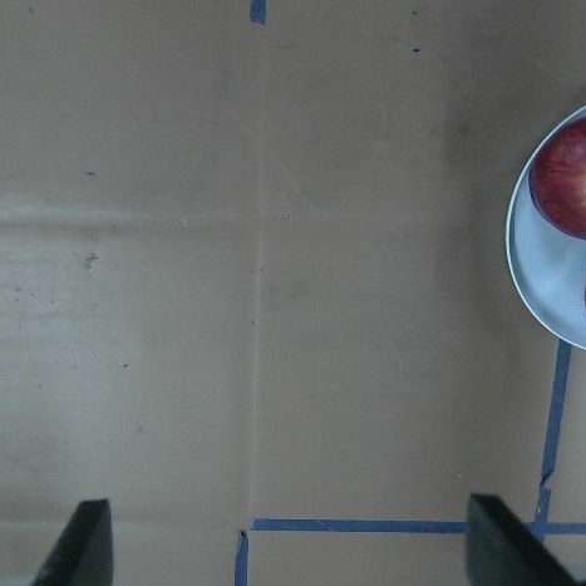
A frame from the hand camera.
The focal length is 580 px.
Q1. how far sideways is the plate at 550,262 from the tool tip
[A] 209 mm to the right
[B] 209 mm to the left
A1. A

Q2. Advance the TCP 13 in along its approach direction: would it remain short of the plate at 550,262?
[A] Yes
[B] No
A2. B

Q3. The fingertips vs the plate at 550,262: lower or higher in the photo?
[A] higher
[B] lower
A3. B

